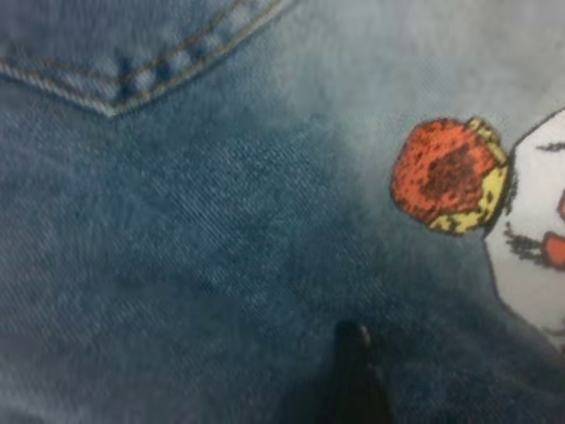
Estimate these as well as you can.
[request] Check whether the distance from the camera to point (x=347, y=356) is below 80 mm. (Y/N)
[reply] N
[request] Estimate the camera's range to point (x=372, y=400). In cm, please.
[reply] 9.1 cm
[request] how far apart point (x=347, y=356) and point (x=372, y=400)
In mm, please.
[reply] 16 mm
